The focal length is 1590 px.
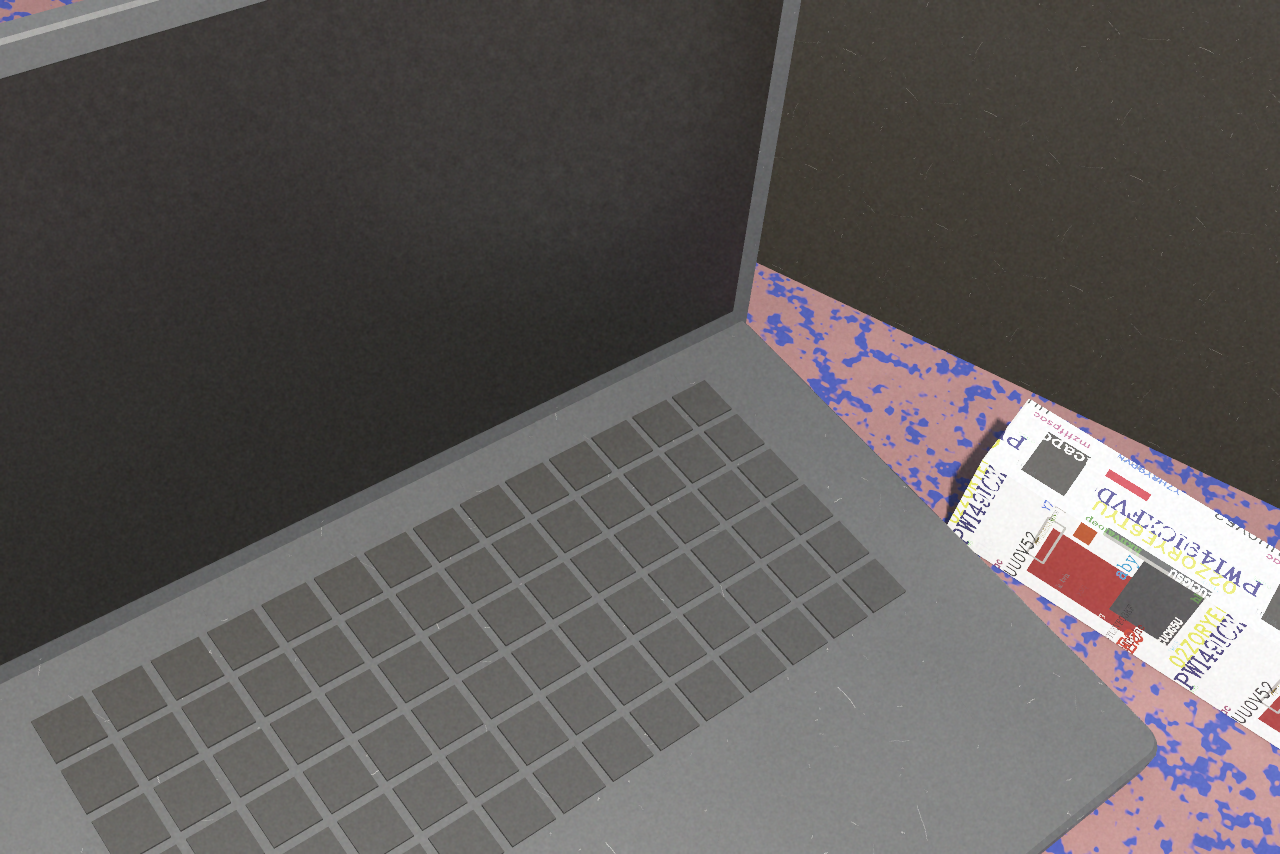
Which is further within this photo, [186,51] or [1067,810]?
[1067,810]

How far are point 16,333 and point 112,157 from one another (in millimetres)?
52

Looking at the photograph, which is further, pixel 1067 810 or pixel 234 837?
pixel 1067 810

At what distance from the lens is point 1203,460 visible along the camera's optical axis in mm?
966

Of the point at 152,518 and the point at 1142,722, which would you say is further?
the point at 1142,722

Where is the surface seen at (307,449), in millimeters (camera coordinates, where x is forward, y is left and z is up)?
(499, 104, -7)

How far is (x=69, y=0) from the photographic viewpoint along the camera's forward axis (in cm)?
69.2

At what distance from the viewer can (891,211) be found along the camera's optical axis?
94.8 centimetres

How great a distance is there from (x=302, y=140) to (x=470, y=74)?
0.178 ft

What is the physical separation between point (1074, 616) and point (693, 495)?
145mm

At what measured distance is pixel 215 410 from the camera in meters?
0.462

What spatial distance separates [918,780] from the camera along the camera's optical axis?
1.657 ft

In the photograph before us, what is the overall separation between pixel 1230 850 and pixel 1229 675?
5.9cm

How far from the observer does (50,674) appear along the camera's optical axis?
0.478 m

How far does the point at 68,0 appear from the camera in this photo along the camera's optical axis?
692mm

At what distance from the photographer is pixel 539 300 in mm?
530

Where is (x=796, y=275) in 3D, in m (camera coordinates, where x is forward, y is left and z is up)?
(1.015, -0.100, 0.097)
